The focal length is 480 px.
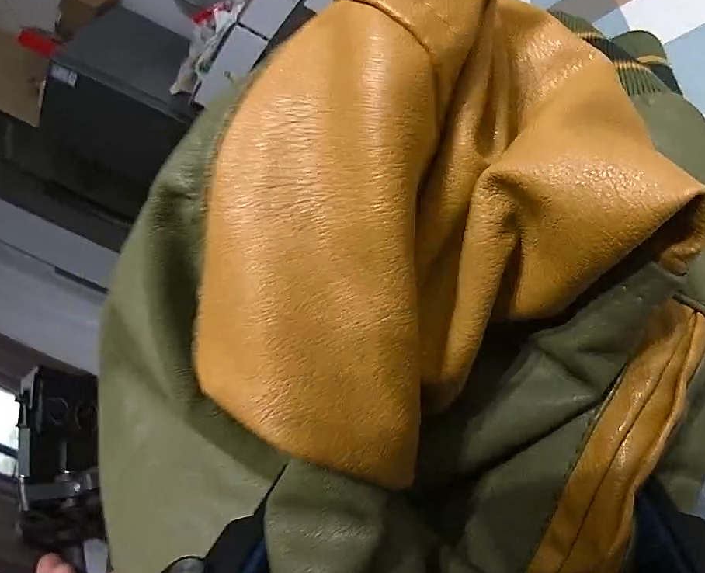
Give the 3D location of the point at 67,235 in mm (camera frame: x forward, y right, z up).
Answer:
(2507, -1732, 344)

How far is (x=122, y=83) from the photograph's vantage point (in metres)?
1.60

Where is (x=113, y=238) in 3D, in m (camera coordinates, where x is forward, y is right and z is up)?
(2.511, -1.384, 0.299)

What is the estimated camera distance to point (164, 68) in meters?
1.73

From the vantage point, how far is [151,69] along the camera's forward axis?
1695 mm

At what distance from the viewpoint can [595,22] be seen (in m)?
0.21

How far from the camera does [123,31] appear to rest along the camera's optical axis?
1670 mm

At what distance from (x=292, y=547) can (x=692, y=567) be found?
0.07m

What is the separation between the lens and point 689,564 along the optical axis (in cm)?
5.9

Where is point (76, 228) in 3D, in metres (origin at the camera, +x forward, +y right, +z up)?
(2.462, -1.632, 0.371)

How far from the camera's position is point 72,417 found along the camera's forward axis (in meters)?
0.29

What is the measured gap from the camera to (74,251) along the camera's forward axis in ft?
8.45

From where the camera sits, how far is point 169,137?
1.77 metres
